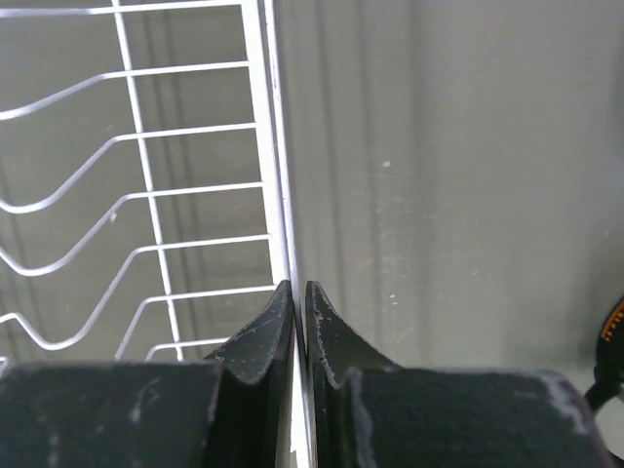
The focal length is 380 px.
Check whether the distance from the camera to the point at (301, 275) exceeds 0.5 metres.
No.
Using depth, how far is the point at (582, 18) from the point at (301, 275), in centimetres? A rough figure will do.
Roughly 22 centimetres.
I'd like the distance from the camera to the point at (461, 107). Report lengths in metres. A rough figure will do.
Roughly 0.22 metres.
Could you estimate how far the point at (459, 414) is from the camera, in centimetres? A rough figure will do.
Roughly 3 centimetres.
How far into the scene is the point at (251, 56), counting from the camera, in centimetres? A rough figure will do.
Roughly 21 centimetres.
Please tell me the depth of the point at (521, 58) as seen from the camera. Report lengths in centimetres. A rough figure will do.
Roughly 22 centimetres.
